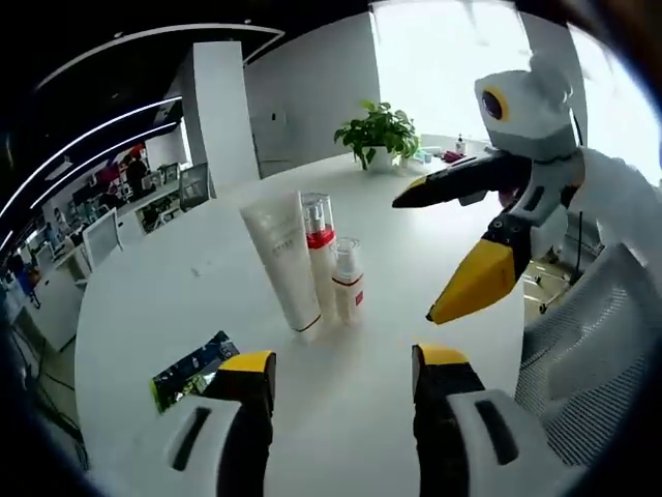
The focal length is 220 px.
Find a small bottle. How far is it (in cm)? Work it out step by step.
Pixel: (348, 276)
Edge pixels: (333, 281), (362, 281)
Apparent size = 362 − 333 = 29 px
True size ≈ 3.2 cm
Distance = focal length × true size ÷ apparent size = 220 × 3.2 ÷ 29 = 24.3 cm
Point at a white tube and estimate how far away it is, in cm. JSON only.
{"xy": [274, 220], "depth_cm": 17.8}
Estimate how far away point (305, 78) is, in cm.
239.9
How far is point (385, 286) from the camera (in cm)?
33.7
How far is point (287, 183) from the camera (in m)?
0.947
